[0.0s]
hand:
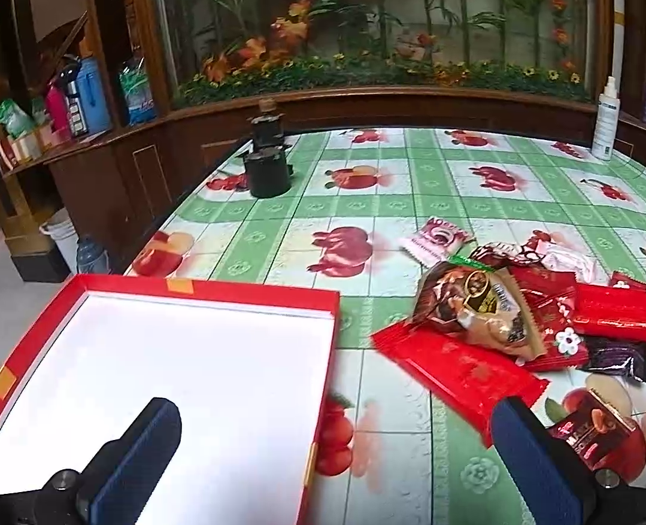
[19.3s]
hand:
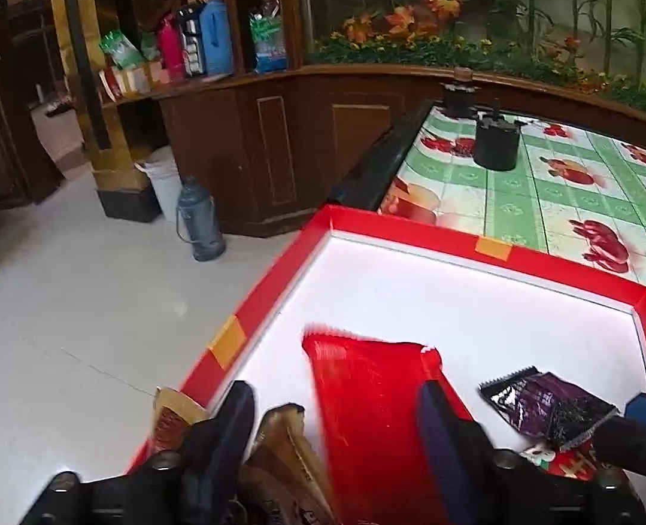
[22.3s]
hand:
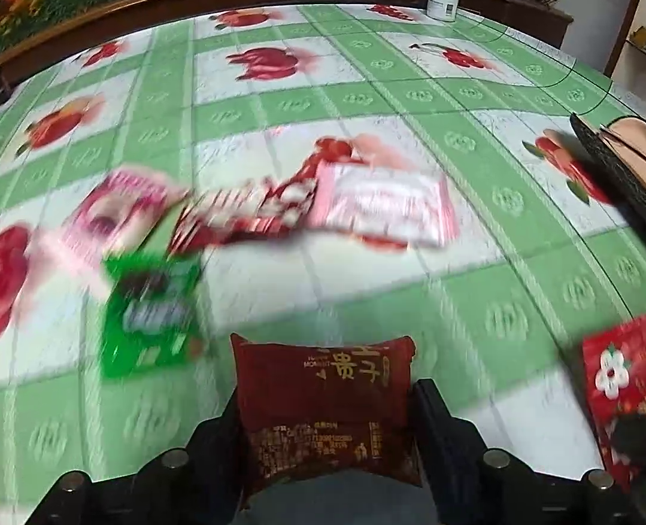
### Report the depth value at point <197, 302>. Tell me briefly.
Close to 14.8 centimetres.

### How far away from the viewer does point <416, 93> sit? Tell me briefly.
Roughly 27.0 centimetres from the viewpoint.

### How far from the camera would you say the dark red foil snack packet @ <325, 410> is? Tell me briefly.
Maybe 9.0 centimetres.

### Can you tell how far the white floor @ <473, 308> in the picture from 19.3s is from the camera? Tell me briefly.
22.3 centimetres from the camera.

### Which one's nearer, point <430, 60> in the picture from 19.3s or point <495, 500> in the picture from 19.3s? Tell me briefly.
It looks like point <495, 500> in the picture from 19.3s is nearer.

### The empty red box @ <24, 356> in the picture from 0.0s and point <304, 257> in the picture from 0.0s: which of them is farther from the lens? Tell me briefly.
It would be point <304, 257> in the picture from 0.0s.

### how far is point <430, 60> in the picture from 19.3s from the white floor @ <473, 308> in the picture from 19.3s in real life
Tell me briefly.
Around 126.3 centimetres.

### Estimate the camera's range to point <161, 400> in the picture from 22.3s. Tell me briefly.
I'd say 12.2 centimetres.

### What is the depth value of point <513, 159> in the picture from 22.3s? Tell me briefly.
Approximately 22.0 centimetres.

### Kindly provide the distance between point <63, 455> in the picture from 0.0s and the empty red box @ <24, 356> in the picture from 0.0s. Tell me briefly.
About 10.7 centimetres.

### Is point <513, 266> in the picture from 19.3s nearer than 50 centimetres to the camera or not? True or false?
true

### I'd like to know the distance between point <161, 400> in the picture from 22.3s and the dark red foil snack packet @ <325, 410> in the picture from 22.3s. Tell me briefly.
Around 7.0 centimetres.

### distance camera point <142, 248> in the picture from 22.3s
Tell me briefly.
Approximately 16.5 centimetres.

